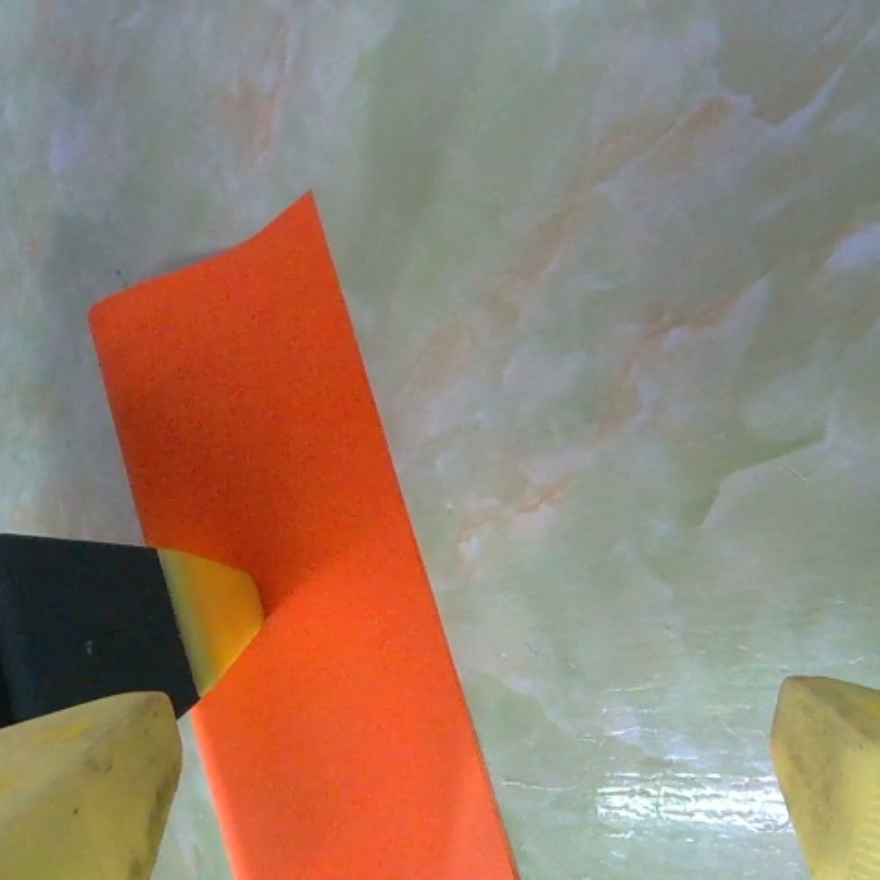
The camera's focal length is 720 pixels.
the orange-red paper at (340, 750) side-to-side offset from the gripper axis - 36 mm to the left.
forward gripper travel left to the orange-red paper - 77 mm.
Wrist camera up/down from the gripper's centerline toward the orange-red paper - Down.
